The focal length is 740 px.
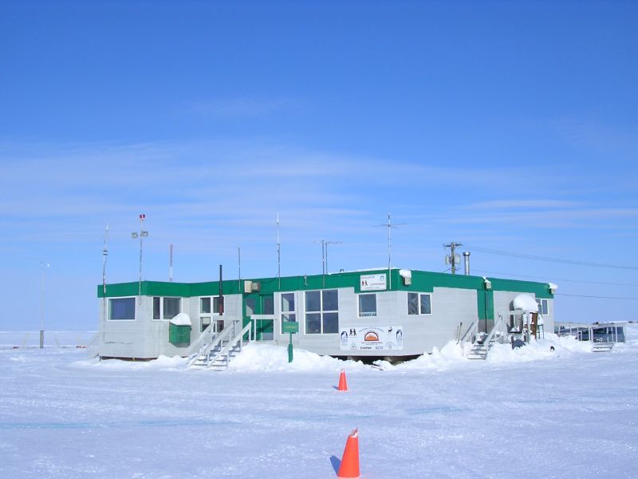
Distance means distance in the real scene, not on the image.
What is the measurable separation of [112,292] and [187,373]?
9.08 meters

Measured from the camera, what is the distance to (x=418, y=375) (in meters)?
23.6

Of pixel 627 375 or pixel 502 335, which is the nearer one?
pixel 627 375

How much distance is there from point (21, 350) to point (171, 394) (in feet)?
111

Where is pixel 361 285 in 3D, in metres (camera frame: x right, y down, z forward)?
(1.68, 1.80, 29.19)

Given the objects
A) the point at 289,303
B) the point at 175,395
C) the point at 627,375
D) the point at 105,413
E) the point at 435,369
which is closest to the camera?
the point at 105,413

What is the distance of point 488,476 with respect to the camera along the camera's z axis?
28.9ft

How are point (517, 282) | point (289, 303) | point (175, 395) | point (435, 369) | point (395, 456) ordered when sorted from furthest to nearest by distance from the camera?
point (517, 282)
point (289, 303)
point (435, 369)
point (175, 395)
point (395, 456)

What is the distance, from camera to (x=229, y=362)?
27.9m

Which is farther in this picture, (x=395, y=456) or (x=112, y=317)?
(x=112, y=317)

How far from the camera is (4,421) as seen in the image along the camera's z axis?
13.7 metres

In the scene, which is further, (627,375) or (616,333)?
(616,333)

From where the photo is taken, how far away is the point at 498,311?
35438 mm

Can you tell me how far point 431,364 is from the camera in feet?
90.9

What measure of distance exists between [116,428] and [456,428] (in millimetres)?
5764

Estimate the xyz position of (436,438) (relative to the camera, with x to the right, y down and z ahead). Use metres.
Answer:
(1.81, 3.06, 11.43)

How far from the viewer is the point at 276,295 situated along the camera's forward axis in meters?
31.4

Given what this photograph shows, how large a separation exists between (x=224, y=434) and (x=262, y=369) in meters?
15.0

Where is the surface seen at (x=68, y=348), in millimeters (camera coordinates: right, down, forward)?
(-17407, 7555, 51594)

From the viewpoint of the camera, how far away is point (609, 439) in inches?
440

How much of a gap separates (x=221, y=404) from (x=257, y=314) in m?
15.3

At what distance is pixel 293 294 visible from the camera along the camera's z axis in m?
31.0

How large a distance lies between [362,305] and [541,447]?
18.8m
